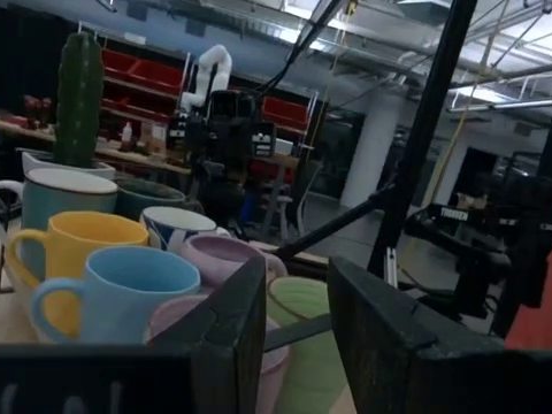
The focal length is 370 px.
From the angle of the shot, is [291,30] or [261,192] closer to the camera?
[261,192]

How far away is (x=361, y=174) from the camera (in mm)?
5324

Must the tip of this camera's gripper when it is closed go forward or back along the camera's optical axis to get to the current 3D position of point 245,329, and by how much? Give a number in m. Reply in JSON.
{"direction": "back", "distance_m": 0.044}

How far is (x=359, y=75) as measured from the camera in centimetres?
528.3

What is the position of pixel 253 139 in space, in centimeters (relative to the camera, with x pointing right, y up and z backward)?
(-3.7, 11.0, -61.0)

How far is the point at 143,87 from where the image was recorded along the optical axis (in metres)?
3.78

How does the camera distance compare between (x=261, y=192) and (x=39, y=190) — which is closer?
(x=39, y=190)

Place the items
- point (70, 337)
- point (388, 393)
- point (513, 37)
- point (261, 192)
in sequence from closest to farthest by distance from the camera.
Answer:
point (388, 393) < point (70, 337) < point (261, 192) < point (513, 37)

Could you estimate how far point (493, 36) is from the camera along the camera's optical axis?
3778mm

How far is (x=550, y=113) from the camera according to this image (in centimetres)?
491.0

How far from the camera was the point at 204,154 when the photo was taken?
60.9 cm

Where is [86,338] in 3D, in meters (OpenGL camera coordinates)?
(-0.148, -0.103, -0.284)

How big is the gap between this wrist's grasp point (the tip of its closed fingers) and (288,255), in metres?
0.72

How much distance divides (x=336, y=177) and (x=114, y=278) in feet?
16.72

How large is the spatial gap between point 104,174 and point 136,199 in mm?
210

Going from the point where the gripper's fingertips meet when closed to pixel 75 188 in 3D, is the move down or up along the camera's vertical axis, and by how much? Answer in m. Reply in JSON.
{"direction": "up", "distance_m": 0.041}

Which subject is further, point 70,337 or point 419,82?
point 419,82

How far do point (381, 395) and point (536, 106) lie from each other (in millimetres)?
5930

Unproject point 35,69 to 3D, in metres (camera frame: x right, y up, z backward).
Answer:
(-2.669, 1.522, -4.033)

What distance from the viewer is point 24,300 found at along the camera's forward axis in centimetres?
40.6

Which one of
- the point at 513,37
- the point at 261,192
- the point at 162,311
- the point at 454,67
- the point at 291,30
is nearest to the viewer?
the point at 162,311

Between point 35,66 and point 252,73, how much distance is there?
264.2 cm

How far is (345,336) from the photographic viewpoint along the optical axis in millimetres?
88

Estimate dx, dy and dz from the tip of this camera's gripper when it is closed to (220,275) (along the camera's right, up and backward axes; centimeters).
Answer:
(-5.8, -4.1, -22.2)

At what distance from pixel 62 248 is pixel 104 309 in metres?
0.10

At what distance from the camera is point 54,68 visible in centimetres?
409.4

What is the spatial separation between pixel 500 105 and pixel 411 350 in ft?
19.04
